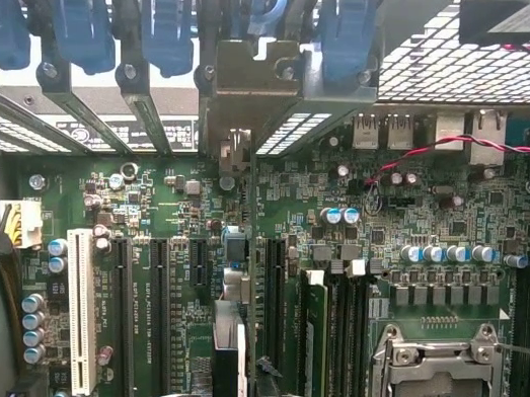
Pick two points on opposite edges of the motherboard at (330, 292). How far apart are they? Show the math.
Real size ≈ 27.4 cm
Endpoints: (22, 267), (513, 307)
Apparent size = √((513 − 22)² + (307 − 267)²) = 493 px
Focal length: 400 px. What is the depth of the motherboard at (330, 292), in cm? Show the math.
Distance from the camera = focal length × real size / apparent size = 400 × 27.4 / 493 = 22.2 cm
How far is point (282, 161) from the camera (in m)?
0.21
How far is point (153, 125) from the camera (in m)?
0.14
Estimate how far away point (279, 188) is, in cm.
21.5
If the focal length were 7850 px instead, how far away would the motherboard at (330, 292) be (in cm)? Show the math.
Distance from the camera = focal length × real size / apparent size = 7850 × 27.4 / 493 = 436.3 cm
